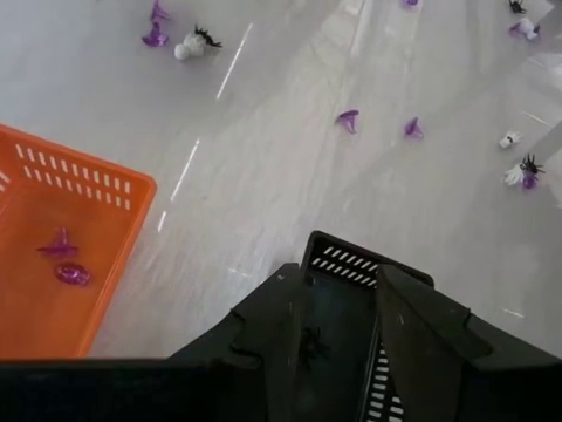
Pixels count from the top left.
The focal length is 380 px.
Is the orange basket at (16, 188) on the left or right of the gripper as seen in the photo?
left
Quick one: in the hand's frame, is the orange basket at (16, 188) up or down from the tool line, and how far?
Down: 2.0 cm
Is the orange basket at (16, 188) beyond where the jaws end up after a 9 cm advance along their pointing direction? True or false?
True
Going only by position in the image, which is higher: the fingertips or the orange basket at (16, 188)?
The orange basket at (16, 188)
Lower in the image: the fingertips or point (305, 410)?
Point (305, 410)
